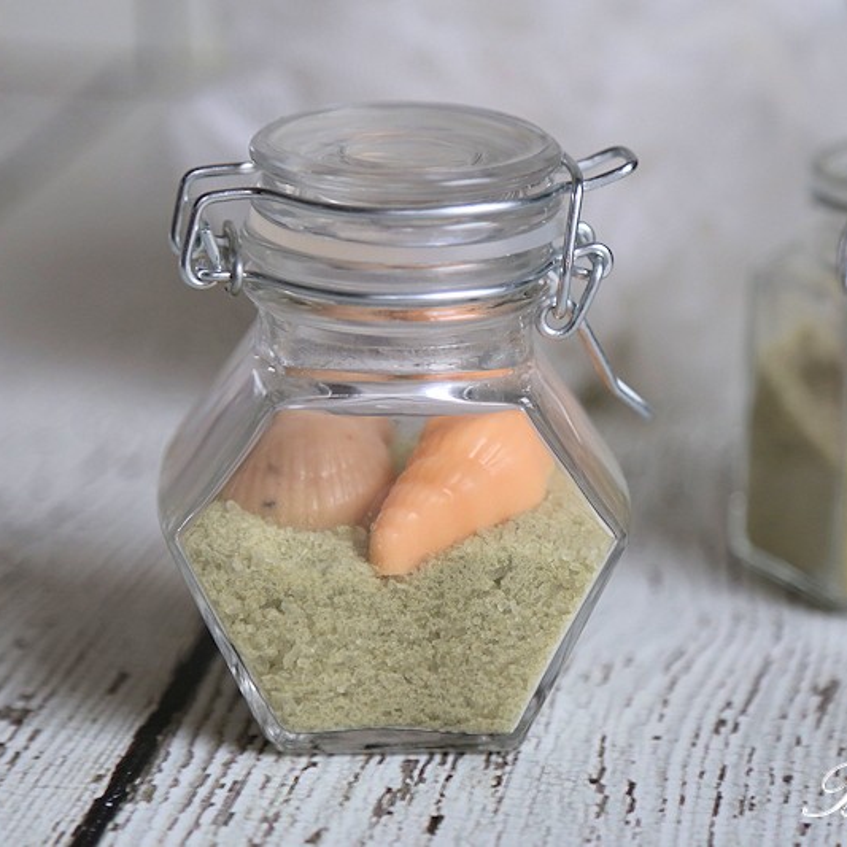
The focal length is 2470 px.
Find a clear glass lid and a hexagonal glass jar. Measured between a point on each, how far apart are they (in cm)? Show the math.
Clear glass lid: pixel (404, 154), depth ≈ 36.1 cm
Hexagonal glass jar: pixel (394, 428), depth ≈ 35.9 cm
Gap across the image ≈ 4.0 cm
Depth gap = 36.1 - 35.9 = 0.2 cm
Straight-line distance = √(gap across the image² + depth gap²) = √(4.0² + 0.2²) = 4.0 cm
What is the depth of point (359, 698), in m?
0.37
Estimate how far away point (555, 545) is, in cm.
36.3
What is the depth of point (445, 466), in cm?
35.6
